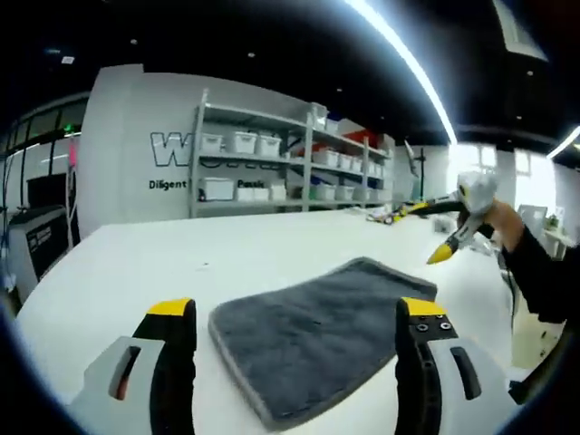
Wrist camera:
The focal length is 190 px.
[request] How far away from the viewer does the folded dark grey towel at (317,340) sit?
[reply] ~0.19 metres
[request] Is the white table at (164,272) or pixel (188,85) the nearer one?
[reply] the white table at (164,272)
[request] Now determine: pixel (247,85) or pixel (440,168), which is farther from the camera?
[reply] pixel (440,168)
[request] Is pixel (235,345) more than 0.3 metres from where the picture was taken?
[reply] no
